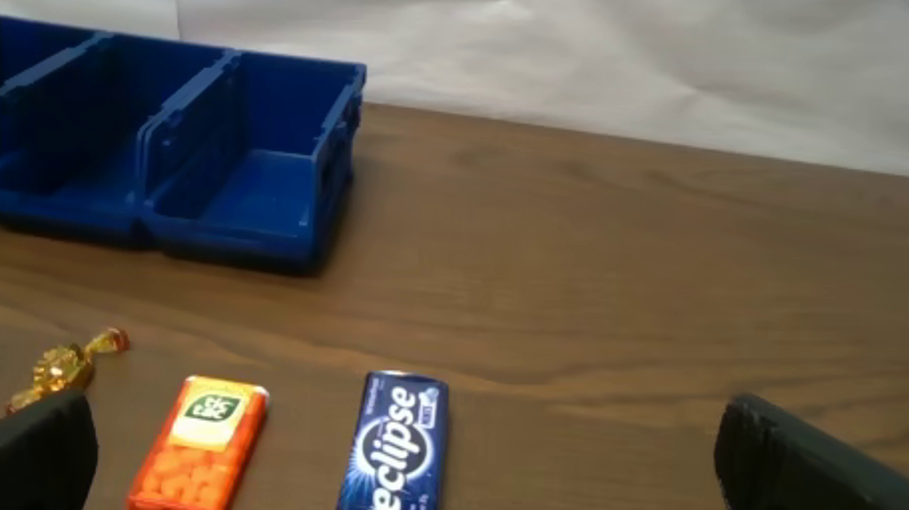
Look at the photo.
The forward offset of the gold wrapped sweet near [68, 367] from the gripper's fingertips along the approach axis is 15 centimeters.
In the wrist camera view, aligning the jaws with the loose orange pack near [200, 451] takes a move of 9 centimeters to the left and 14 centimeters down.
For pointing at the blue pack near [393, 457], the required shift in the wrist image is down.
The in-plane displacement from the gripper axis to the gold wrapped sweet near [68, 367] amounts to 16 centimeters to the left and 14 centimeters down.
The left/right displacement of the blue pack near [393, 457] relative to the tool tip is 1 centimeter to the left.
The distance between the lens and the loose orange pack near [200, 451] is 26 centimeters.
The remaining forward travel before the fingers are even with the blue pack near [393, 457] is 10 centimeters.
